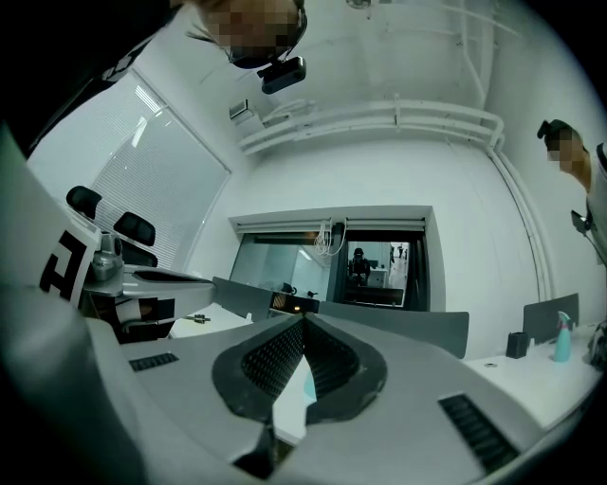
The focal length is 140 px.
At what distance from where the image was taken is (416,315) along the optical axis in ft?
1.783

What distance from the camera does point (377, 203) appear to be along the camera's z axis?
3.474ft

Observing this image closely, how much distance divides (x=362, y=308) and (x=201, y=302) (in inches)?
28.87

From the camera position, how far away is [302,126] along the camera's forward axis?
1524 mm

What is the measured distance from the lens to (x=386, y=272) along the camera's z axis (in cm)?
130.3

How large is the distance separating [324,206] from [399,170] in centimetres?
81.5

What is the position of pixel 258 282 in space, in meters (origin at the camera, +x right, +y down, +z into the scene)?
(-0.559, 0.468, 1.699)

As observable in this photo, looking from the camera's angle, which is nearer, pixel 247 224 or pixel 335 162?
pixel 335 162

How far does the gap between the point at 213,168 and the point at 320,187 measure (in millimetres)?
1340

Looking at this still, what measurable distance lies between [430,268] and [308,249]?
1.175 metres

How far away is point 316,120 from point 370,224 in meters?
1.463

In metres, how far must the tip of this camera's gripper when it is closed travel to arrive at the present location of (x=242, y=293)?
1.113

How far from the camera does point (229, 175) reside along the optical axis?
5.571ft

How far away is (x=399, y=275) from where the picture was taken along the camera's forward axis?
121.2cm

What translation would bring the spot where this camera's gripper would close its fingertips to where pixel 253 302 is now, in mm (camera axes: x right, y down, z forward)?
(-358, 370, 872)

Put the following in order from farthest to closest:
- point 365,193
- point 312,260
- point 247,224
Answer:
point 247,224
point 312,260
point 365,193

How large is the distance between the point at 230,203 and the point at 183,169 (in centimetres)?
72.1

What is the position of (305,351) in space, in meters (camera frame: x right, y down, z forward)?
(0.002, 0.085, 0.099)

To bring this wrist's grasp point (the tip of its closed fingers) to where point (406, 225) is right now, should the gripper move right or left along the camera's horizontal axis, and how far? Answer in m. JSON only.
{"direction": "right", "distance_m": 0.882}

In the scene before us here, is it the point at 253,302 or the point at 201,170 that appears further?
the point at 201,170

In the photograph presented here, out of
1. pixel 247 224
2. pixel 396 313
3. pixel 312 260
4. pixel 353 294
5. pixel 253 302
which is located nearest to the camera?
pixel 396 313

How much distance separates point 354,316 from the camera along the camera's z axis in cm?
67.4

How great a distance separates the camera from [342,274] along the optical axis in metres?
1.246

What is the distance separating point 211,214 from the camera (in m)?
1.536

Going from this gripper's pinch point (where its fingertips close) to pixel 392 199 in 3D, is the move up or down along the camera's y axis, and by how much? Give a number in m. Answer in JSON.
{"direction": "up", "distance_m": 0.420}

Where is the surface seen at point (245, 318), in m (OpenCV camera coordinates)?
(-0.437, 0.552, 0.962)
